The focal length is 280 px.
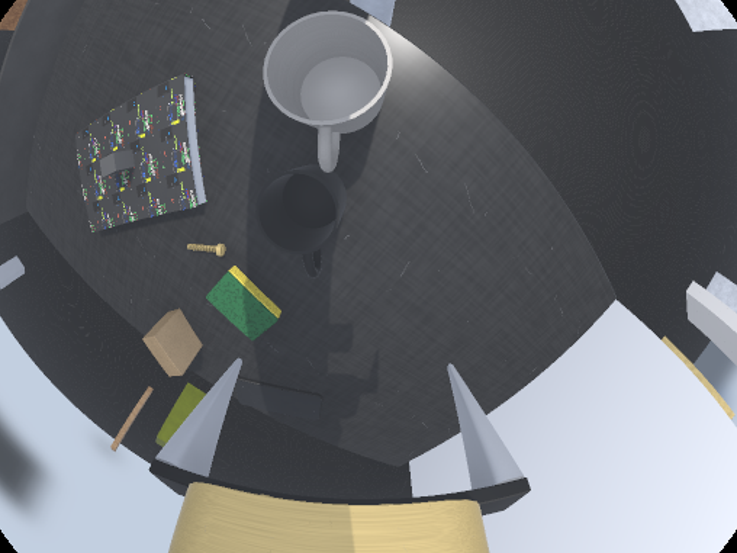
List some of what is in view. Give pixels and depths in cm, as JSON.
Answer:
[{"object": "block", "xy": [116, 163], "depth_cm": 20.7}, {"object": "sponge", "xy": [244, 304], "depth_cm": 31.8}, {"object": "box", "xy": [173, 343], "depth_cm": 32.0}, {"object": "book", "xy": [155, 157], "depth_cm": 23.7}, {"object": "bolt", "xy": [208, 247], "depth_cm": 30.1}, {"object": "mug", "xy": [328, 76], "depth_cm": 22.7}]

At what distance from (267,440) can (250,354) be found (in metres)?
1.813

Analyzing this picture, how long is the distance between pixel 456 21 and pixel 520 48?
0.888 ft

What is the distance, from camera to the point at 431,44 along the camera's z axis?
0.729 meters

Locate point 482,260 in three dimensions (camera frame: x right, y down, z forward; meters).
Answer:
(0.139, -0.019, 0.320)

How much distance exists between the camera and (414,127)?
25.5 cm

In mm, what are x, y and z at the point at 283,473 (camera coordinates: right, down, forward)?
(-767, 1784, 1998)

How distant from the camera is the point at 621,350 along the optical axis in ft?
1.084

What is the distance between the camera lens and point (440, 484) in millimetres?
477

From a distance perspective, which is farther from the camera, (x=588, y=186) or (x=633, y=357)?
(x=588, y=186)

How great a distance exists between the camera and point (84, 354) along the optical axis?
1.469 metres

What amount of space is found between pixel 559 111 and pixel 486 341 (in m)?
1.065

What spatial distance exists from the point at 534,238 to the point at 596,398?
31.0 centimetres

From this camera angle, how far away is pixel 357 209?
294 millimetres

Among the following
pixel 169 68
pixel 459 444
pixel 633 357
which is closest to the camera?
pixel 169 68

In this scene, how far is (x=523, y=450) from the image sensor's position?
38.7cm

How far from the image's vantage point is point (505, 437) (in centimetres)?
43.7

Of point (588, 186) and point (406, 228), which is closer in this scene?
point (406, 228)
